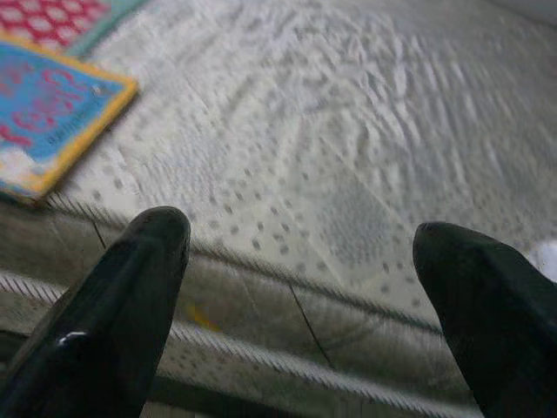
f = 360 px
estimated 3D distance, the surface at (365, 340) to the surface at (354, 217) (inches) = 4.1
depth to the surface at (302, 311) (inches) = 10.0
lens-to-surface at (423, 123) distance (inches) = 18.3
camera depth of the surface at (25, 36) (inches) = 13.1
